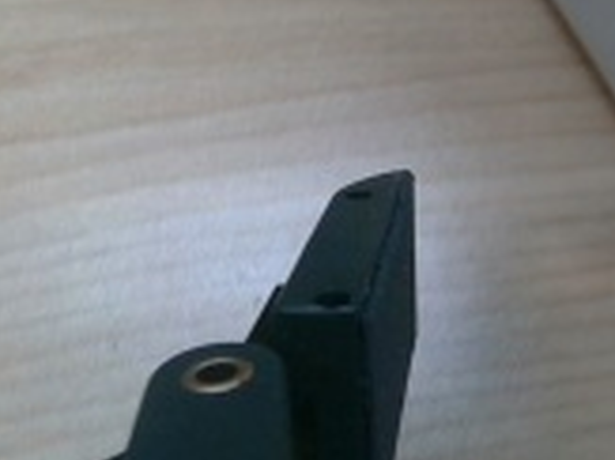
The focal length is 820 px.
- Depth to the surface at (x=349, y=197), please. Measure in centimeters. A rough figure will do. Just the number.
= 10
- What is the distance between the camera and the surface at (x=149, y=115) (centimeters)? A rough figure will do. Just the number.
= 18
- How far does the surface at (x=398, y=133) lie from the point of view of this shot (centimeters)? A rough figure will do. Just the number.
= 17
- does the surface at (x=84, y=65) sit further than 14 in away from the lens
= no
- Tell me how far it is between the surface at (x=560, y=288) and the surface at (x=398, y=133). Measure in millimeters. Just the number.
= 46
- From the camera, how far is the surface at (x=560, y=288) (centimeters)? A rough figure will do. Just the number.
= 15
